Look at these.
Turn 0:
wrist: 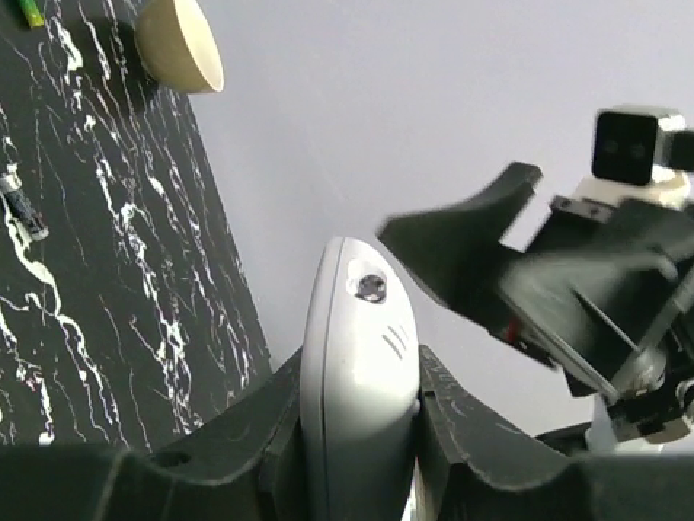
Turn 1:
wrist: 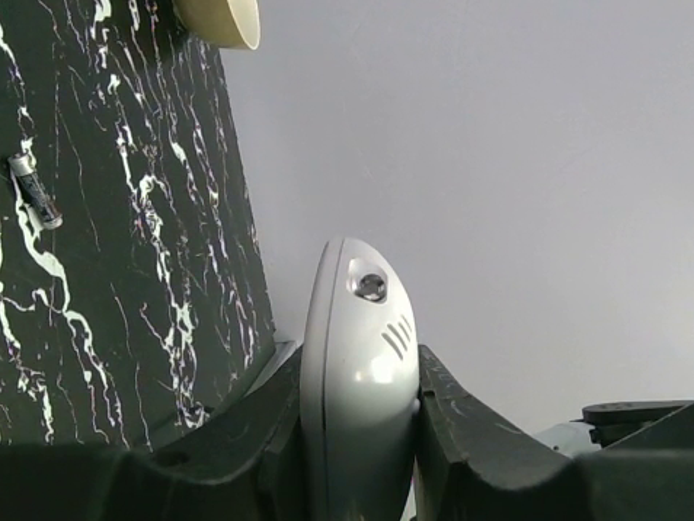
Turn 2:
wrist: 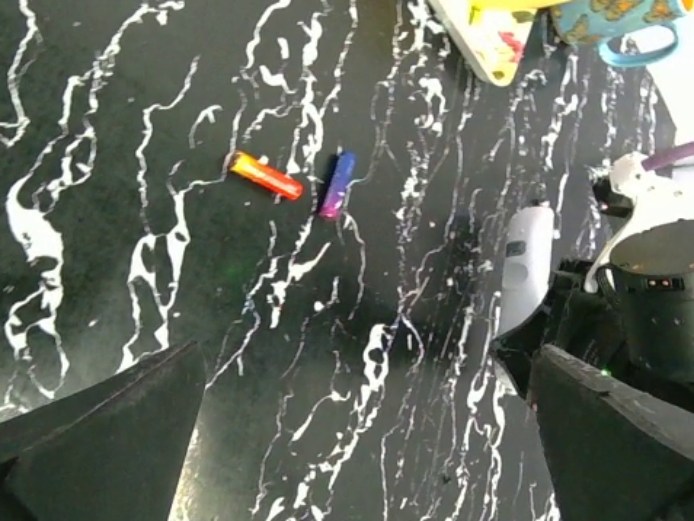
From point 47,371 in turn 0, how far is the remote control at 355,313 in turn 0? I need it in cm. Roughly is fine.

31

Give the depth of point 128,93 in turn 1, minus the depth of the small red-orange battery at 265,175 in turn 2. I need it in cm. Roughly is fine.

15

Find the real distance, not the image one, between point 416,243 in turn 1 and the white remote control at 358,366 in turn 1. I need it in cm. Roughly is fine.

68

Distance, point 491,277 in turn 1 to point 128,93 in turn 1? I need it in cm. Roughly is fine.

50

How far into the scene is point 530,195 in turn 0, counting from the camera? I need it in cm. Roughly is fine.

34

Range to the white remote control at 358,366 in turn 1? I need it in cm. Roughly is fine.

9

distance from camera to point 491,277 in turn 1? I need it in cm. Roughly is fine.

76

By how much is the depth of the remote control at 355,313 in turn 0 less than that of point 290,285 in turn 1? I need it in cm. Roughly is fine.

70

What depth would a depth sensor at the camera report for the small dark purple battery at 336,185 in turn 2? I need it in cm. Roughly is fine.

34

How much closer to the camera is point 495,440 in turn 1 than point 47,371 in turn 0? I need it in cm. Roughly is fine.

26

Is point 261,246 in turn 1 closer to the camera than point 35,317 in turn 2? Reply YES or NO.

NO

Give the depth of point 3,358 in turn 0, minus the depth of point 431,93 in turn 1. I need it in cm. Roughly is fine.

-41

